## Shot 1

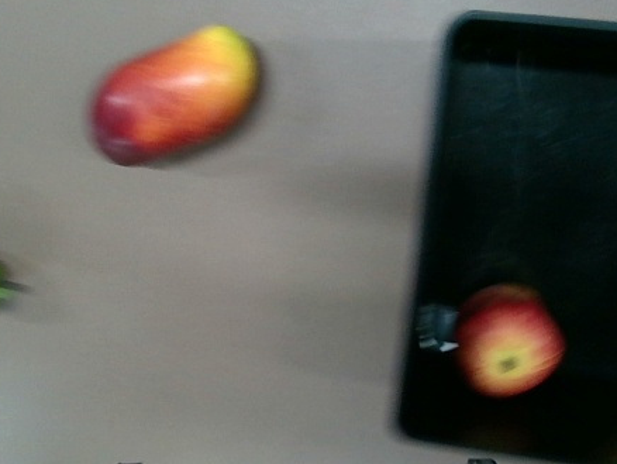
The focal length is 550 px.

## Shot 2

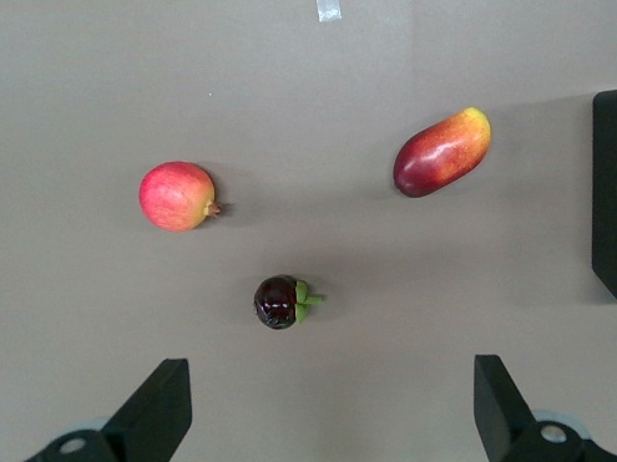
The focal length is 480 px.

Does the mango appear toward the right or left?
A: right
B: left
A
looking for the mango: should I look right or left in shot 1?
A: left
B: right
A
